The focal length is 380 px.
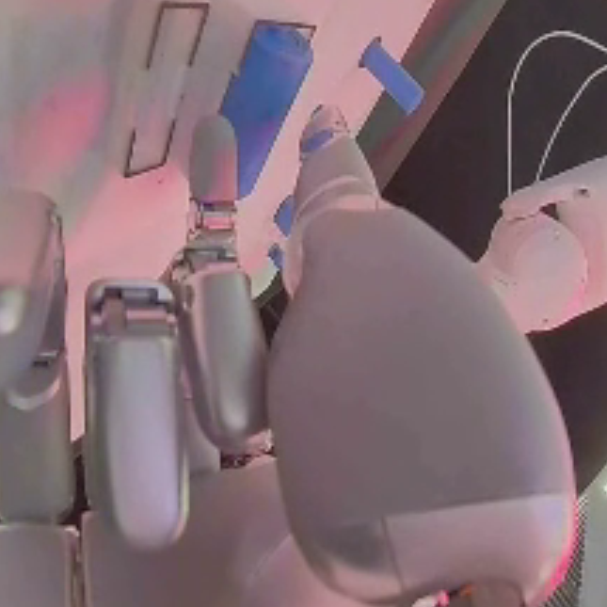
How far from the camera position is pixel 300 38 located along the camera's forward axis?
0.415ft

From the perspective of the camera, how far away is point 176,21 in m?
0.091

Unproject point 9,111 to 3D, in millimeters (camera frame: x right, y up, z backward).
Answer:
(-81, 40, -79)

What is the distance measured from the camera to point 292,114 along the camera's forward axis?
0.688ft

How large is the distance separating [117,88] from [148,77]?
16 mm

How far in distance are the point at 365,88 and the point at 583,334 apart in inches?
37.71

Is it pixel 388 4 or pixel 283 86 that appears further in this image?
pixel 388 4

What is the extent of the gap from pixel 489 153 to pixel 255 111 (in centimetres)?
70.1

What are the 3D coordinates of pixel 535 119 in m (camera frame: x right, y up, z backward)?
(0.461, 0.273, -0.637)

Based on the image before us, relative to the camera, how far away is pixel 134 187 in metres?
0.148

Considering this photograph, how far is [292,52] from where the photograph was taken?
12.1cm

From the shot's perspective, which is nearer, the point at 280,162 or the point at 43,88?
the point at 43,88

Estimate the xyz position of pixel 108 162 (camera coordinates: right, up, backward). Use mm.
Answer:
(-72, 41, -125)

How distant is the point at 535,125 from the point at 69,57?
79.6 centimetres

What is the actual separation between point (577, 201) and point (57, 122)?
38.4cm

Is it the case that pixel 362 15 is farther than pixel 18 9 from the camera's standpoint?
Yes

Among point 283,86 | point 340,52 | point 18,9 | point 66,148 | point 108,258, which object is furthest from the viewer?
point 340,52

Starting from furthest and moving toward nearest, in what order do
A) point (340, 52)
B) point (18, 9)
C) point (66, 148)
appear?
point (340, 52) > point (66, 148) > point (18, 9)

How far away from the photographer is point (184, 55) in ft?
0.338

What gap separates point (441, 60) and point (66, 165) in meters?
0.462

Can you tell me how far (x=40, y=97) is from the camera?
0.085 meters

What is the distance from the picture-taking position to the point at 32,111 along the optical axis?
8.5 centimetres

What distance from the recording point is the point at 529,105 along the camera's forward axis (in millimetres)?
631
